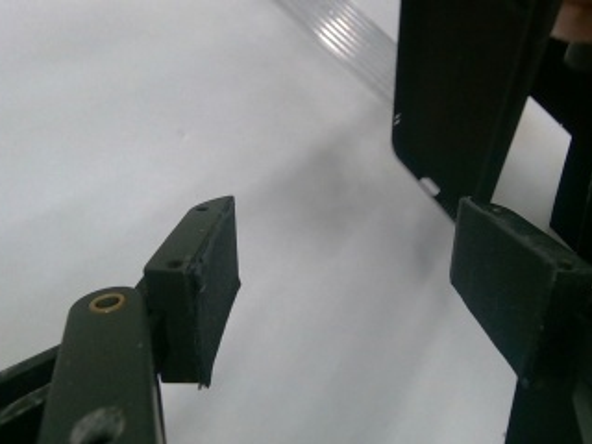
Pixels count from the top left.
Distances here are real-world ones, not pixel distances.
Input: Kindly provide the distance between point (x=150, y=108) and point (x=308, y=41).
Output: approximately 15.6 cm
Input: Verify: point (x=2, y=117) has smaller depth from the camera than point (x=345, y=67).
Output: yes
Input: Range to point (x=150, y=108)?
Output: approximately 22.5 cm
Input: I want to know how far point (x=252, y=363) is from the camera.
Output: approximately 18.2 cm
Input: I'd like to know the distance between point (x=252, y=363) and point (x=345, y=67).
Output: approximately 24.8 cm
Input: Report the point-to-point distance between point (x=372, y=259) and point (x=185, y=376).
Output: approximately 17.8 cm
